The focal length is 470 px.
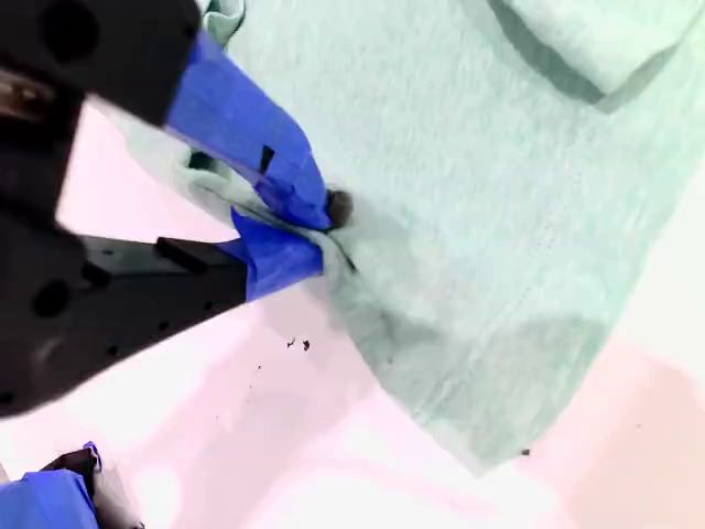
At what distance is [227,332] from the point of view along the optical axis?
19.4 centimetres

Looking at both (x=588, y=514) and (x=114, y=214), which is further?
(x=114, y=214)

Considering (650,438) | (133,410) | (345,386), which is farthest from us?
(133,410)

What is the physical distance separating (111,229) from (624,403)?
9.13 inches

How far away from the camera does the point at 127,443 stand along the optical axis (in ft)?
0.75

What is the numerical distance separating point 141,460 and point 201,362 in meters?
0.07

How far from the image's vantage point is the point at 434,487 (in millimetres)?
145

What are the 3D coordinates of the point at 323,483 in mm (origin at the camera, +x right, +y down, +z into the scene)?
(-19, 87, 168)

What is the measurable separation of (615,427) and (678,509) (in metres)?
0.02

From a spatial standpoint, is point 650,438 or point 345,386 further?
point 345,386

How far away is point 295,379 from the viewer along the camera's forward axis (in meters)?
0.17

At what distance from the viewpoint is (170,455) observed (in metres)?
0.21

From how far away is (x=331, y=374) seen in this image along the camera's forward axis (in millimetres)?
166

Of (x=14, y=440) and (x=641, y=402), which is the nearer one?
(x=641, y=402)

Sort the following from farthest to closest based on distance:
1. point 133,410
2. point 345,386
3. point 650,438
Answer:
point 133,410 → point 345,386 → point 650,438

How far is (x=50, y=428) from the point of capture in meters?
0.27

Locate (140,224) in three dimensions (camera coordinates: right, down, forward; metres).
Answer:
(-0.112, -0.016, 0.227)

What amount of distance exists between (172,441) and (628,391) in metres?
0.18

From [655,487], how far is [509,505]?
1.49 inches

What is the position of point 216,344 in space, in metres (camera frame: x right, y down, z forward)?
(-0.066, 0.041, 0.197)

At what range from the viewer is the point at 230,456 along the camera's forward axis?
19.2 cm

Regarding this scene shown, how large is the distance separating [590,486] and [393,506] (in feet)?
0.20

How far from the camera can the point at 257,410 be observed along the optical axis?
184 mm
